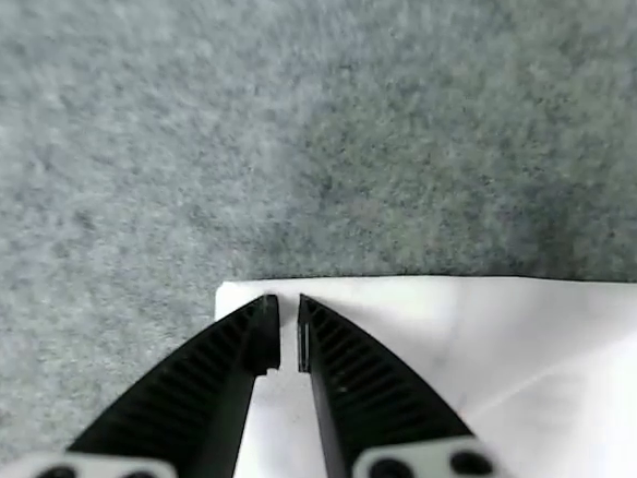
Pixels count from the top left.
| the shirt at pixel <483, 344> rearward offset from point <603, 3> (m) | 0.025 |
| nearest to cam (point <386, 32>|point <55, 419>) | point <386, 32> |
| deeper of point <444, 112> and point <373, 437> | point <444, 112> |
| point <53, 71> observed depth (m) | 0.114 |
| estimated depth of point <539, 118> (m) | 0.122 |
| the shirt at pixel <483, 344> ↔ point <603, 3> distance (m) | 0.087 |
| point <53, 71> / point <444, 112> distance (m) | 0.093 |
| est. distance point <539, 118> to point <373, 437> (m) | 0.085 |
